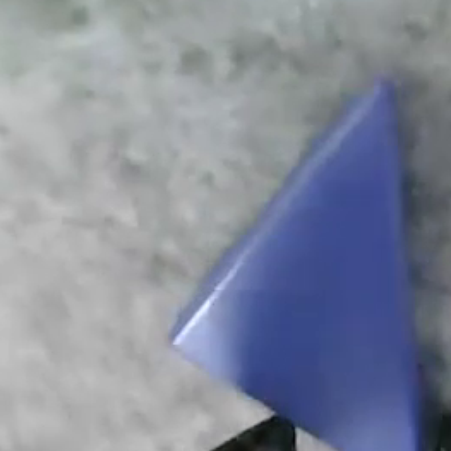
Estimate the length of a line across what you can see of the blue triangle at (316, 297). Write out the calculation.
True size ≈ 3.3 cm
Edge pixels: (183, 309), (412, 289)
Size in the image = √((412 − 183)² + (309 − 289)²) = 230 px
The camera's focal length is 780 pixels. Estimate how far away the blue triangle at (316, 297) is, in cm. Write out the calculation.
Distance from the camera = focal length × true size / size in the image = 780 × 3.3 / 230 = 11.2 cm
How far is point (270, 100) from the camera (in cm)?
9.7
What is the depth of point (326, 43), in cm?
9.3
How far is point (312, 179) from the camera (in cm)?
9.9
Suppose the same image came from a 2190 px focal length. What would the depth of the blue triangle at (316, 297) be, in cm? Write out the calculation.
Distance from the camera = focal length × true size / size in the image = 2190 × 3.3 / 230 = 31.4 cm
